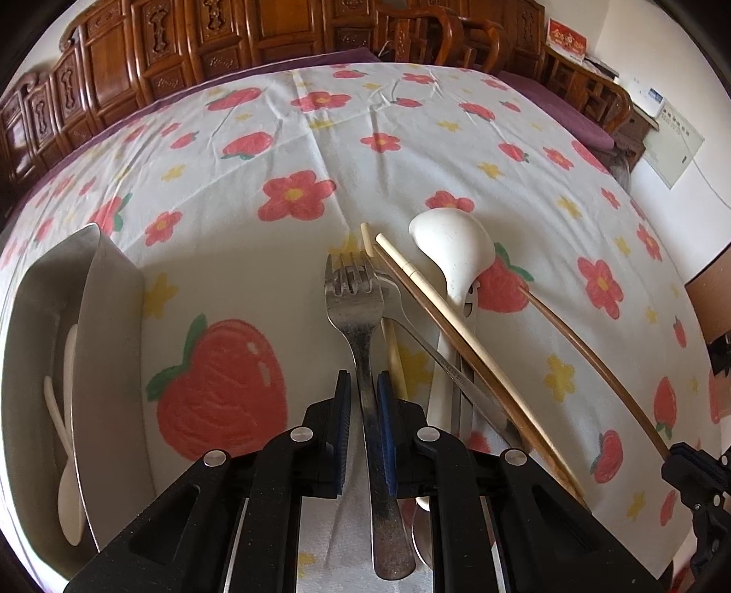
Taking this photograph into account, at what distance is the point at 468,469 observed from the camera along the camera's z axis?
60 mm

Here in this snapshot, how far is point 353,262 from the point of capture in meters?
0.149

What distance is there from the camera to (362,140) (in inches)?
8.77

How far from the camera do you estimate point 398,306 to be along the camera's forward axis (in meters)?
0.145

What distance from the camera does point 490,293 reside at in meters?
0.153

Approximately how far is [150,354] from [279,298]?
8.6 cm

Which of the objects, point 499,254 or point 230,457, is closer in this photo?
point 230,457

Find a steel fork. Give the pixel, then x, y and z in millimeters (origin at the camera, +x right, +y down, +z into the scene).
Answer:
(353, 296), at (-5, 0, 133)

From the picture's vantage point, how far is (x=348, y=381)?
113mm

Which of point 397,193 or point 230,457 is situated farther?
point 397,193

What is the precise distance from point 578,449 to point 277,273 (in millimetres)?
202

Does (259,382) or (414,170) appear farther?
(414,170)

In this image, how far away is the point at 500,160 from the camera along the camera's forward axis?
22.5 centimetres

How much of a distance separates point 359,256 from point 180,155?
0.765ft

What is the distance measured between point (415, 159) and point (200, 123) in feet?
0.871

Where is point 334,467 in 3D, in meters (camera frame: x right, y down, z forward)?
(-0.009, 0.047, 0.068)

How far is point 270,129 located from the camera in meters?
0.234

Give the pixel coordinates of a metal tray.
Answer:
(107, 342)

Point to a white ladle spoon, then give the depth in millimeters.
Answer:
(450, 245), 141 millimeters

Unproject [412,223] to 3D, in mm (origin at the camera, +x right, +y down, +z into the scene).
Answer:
(27, -43, 161)
